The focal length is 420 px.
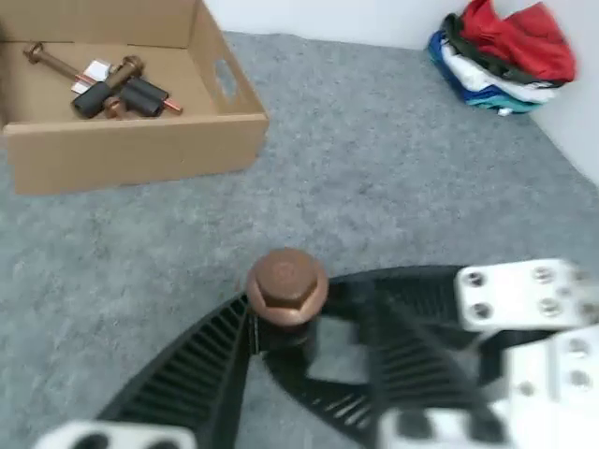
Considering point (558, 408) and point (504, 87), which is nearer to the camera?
point (558, 408)

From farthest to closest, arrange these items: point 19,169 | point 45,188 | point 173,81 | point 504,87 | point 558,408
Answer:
point 504,87
point 173,81
point 45,188
point 19,169
point 558,408

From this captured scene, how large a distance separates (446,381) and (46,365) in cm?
25.2

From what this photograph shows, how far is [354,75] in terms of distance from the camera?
576mm

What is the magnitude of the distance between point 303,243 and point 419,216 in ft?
0.491

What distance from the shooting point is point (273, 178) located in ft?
1.339

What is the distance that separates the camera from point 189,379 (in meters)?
0.087

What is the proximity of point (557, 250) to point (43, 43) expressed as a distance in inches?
23.49

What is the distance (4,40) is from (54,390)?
31.9cm

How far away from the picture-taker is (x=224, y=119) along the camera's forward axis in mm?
330

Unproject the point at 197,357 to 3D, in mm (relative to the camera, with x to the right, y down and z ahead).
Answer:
(-22, 29, 94)

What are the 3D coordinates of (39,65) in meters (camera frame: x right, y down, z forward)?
(-0.233, -0.144, 0.382)

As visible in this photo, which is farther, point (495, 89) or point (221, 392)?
point (495, 89)

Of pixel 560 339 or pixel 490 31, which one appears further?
pixel 490 31

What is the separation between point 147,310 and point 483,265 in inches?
13.24

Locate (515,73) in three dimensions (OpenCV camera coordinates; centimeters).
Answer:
(31.4, -21.9, 61.4)

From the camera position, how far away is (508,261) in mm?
464

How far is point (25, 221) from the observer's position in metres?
0.298

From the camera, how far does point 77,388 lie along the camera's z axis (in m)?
0.252

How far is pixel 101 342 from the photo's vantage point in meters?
0.271

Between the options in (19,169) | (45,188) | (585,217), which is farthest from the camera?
(585,217)

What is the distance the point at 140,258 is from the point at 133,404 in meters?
0.250

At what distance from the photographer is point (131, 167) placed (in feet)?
1.082
